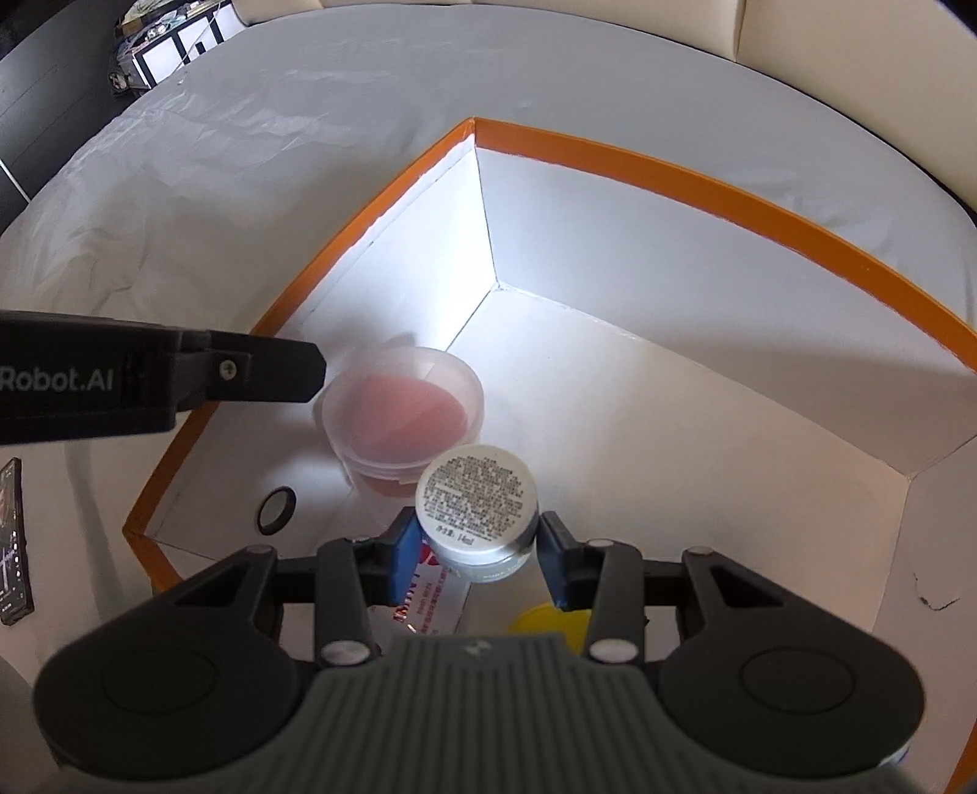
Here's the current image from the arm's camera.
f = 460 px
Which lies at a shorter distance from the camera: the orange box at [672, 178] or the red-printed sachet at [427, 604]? the orange box
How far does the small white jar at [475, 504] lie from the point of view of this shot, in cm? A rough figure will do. 12 cm
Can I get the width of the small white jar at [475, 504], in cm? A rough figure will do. 3 cm
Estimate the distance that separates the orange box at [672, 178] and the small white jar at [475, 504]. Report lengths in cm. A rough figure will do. 13 cm
